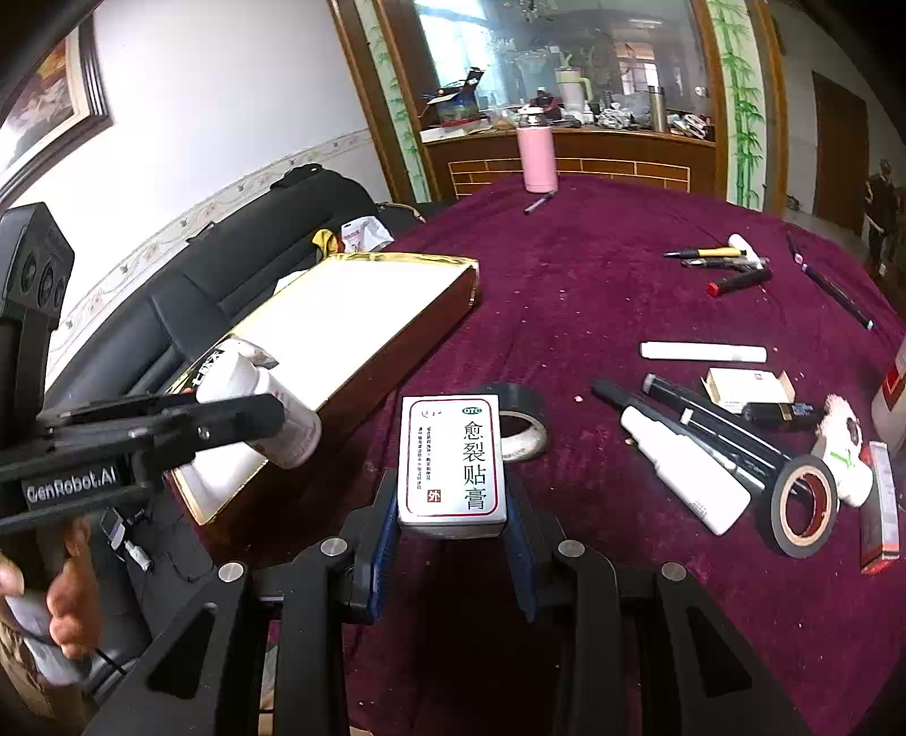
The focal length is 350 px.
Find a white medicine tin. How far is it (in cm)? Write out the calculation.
Position in the image: (451, 463)
Opposite edges: (398, 469), (503, 465)
Apparent span = sqrt((503 - 398)^2 + (469 - 465)^2) = 105 px
True span: about 3.3 cm
Distance from the camera = focal length * true span / apparent span = 350 * 3.3 / 105 = 11.0 cm
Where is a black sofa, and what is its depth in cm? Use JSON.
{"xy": [226, 265], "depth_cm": 96.5}
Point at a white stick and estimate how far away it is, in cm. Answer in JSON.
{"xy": [702, 351], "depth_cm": 22.6}
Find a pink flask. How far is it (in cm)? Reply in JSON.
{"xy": [537, 158], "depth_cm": 53.9}
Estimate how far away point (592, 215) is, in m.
0.469
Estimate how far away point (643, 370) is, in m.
0.240
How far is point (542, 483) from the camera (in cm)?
20.0
